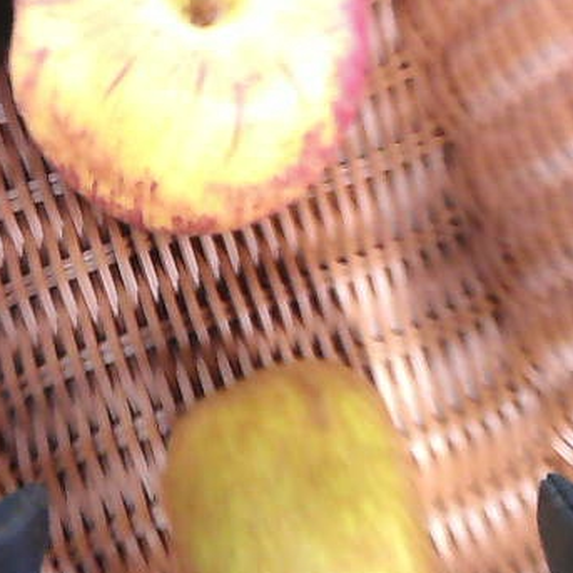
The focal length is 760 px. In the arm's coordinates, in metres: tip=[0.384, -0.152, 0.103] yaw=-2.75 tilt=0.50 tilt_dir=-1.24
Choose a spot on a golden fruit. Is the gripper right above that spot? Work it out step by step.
Golden fruit: at (299, 537)
Where the gripper would land: (299, 493)
Error right in the image ≈ 0.000 m
Error up in the image ≈ -0.009 m
Image right, in the arm's axes = (cos(yaw), sin(yaw)) = (cos(-2.75), sin(-2.75)) = (-0.924, -0.382)
Image up, in the arm's axes = (-sin(yaw), cos(yaw)) = (0.382, -0.924)
Move = error right * image right + error up * image up = 0.000 * (-0.924, -0.382) + (-0.009) * (0.382, -0.924) = (-0.003, 0.008) m
New position = tip + move = (0.384, -0.152) + (-0.003, 0.008) = (0.381, -0.144) m
Length of the move = sqrt((-0.003)^2 + 0.008^2) = 0.009 m
Lined up (within 0.02 m)? 0.009 < 0.02, so yes
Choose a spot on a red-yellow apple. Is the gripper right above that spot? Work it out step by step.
Red-yellow apple: at (187, 57)
Where the gripper would land: (299, 493)
Error right in the image ≈ -0.019 m
Error up in the image ≈ 0.073 m
Image right, in the arm's axes = (cos(yaw), sin(yaw)) = (cos(-2.75), sin(-2.75)) = (-0.924, -0.382)
Image up, in the arm's axes = (-sin(yaw), cos(yaw)) = (0.382, -0.924)
Move = error right * image right + error up * image up = -0.019 * (-0.924, -0.382) + 0.073 * (0.382, -0.924) = (0.045, -0.060) m
New position = tip + move = (0.384, -0.152) + (0.045, -0.060) = (0.429, -0.212) m
Length of the move = sqrt(0.045^2 + (-0.060)^2) = 0.075 m
Lined up (within 0.02 m)? 0.075 >= 0.02, so no
